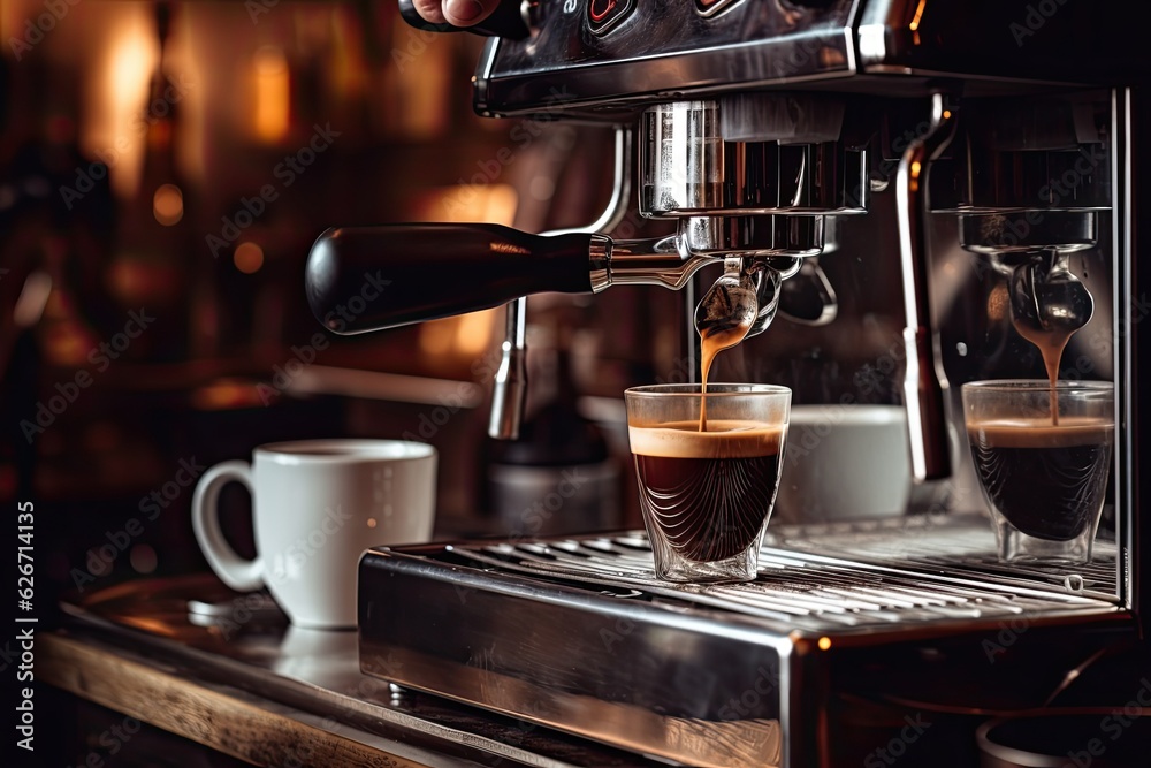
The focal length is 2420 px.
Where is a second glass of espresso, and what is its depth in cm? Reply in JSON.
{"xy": [707, 473], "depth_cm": 93.2}
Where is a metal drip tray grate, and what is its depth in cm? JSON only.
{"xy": [831, 577], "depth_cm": 95.4}
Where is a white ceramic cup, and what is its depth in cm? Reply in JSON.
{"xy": [319, 518], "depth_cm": 113.2}
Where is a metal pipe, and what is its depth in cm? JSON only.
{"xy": [920, 297], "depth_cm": 87.1}
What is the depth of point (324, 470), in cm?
112.9
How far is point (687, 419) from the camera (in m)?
0.942
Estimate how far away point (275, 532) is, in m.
1.140
